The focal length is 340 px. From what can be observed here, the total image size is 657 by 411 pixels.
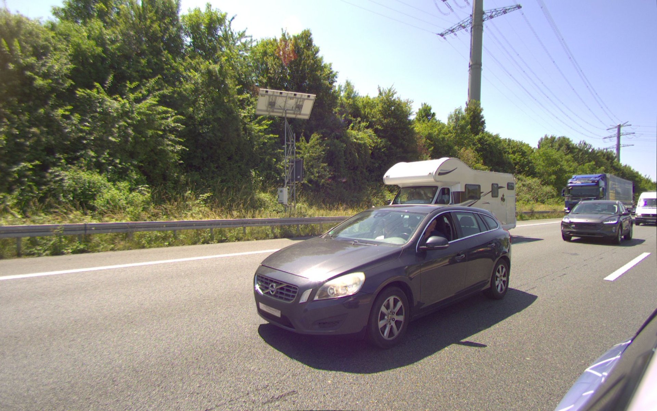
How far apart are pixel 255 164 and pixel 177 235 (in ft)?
29.7

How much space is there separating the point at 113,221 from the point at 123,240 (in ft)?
2.32

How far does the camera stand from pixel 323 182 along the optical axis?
814 inches

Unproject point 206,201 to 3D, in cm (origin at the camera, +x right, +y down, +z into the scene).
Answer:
(-557, 2, 1614)

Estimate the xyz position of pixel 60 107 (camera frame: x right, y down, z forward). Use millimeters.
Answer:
(-11354, -3898, 14617)

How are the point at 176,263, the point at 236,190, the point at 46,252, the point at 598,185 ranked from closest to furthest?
1. the point at 176,263
2. the point at 46,252
3. the point at 236,190
4. the point at 598,185

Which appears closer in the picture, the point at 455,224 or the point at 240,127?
the point at 455,224

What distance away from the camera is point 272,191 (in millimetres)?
19390

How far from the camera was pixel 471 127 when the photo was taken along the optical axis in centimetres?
5158

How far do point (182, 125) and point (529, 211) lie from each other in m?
32.0

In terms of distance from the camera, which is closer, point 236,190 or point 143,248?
point 143,248

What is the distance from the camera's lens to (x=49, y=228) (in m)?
9.42

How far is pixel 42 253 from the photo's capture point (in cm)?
911

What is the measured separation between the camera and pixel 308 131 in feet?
76.7

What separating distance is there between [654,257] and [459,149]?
108 ft

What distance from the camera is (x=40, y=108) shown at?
13.4 m

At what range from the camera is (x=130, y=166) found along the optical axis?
45.6ft

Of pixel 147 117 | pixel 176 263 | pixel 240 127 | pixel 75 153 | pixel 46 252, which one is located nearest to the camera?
pixel 176 263

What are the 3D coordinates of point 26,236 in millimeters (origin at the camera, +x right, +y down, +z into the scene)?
(-8207, 934, 9355)

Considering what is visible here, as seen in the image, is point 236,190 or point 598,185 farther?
point 598,185

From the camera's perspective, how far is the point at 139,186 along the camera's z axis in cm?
1357

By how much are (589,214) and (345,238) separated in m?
13.1

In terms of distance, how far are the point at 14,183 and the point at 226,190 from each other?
8234mm
